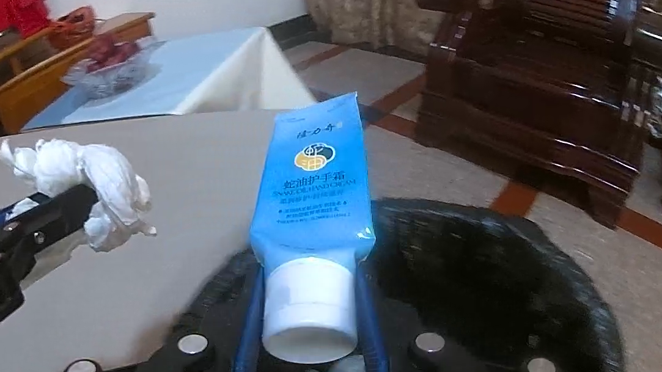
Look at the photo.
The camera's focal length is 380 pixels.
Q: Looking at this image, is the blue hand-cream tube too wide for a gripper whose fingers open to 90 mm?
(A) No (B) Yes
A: A
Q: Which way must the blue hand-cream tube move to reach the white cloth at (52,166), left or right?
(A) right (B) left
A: B
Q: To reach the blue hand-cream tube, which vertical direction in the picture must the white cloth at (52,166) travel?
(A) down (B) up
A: A
